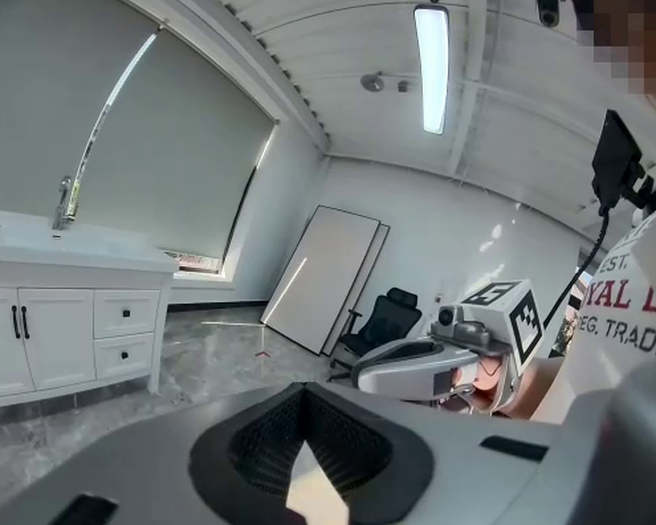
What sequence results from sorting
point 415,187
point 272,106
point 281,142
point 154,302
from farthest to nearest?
point 415,187 > point 281,142 > point 272,106 > point 154,302

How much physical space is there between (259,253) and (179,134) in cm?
182.7

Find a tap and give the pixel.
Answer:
(61, 219)

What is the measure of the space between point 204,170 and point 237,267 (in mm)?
1285

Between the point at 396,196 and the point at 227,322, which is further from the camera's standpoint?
the point at 396,196

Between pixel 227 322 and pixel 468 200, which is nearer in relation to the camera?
pixel 227 322

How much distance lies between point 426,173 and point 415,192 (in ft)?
1.339

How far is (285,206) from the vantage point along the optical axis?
306.3 centimetres

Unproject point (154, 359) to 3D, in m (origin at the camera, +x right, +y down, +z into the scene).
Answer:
(-0.930, 0.508, 0.760)

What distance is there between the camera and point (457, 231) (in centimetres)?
263.0

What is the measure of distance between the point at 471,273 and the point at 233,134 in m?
3.462

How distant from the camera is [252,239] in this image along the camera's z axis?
104.15 inches

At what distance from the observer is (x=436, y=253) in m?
2.650

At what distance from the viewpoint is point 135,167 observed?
1.233 meters

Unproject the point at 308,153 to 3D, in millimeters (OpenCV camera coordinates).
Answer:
(-296, -1816, 3128)

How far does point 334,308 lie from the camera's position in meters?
2.423

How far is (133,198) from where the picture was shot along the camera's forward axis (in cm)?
129.3

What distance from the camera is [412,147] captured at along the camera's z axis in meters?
2.714
